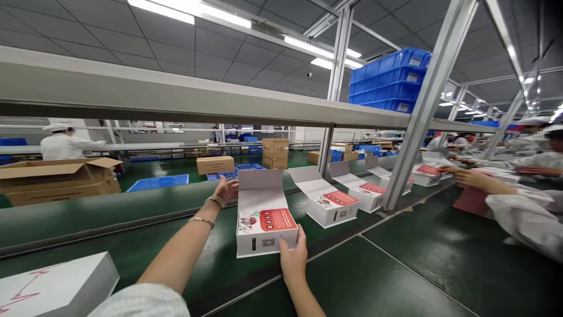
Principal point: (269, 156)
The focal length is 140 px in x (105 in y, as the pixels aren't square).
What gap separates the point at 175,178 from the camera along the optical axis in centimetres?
140.0

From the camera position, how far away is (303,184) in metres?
0.623

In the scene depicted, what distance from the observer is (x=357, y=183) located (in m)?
0.674

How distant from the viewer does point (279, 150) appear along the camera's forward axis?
2782 millimetres

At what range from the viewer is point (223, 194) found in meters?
0.422

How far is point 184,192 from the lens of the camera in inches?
29.59

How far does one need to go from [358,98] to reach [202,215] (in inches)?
28.70

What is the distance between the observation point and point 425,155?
3.305 metres

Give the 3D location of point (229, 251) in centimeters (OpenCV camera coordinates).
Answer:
(-11.9, 37.5, 40.7)

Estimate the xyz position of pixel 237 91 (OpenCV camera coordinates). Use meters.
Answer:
(-0.044, -0.119, 0.188)

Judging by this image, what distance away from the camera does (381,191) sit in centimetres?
60.1

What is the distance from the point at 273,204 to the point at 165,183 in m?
1.386

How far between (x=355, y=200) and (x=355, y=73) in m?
0.649

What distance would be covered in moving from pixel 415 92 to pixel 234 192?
73.5 centimetres

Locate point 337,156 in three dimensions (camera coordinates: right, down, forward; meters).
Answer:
(1.888, -0.011, 3.773)

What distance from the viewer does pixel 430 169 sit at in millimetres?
917
